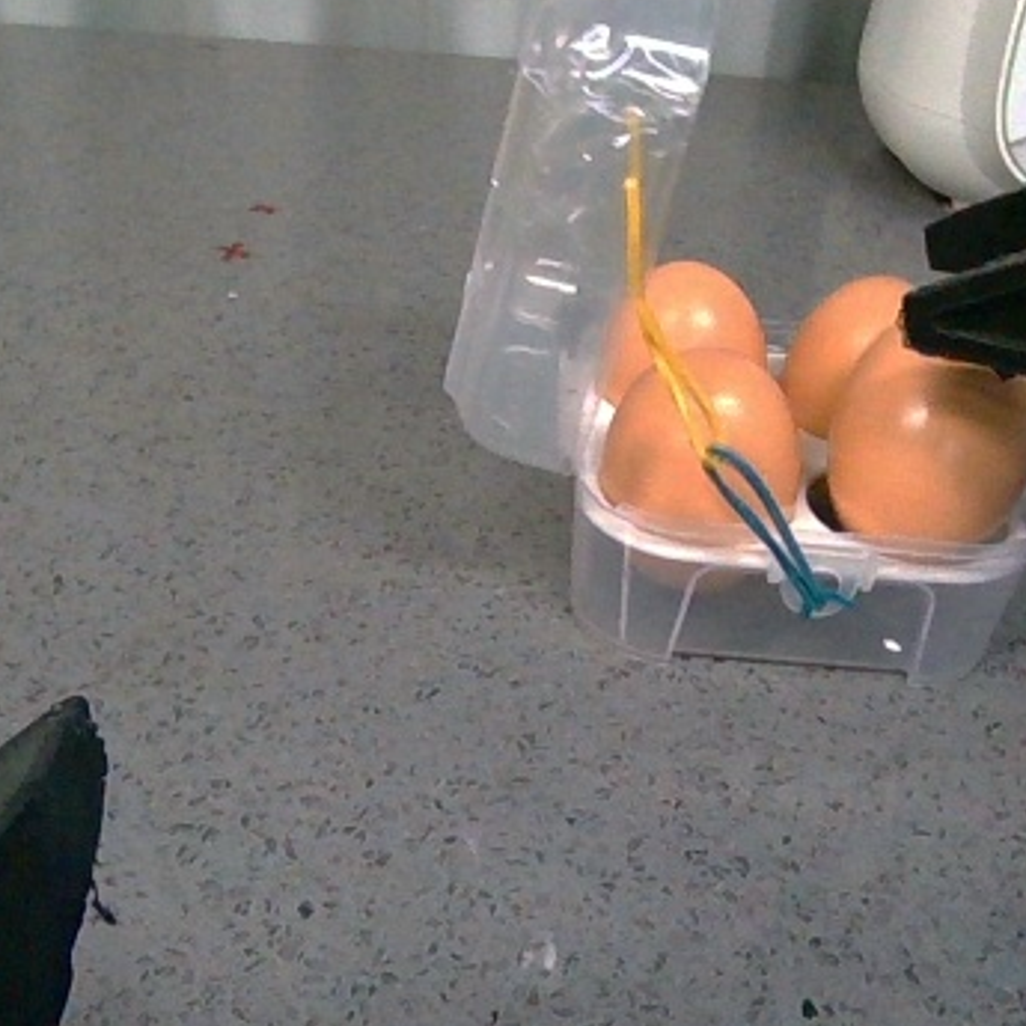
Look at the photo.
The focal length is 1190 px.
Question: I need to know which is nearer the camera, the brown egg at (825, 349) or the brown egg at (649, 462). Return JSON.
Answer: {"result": "brown egg at (649, 462)"}

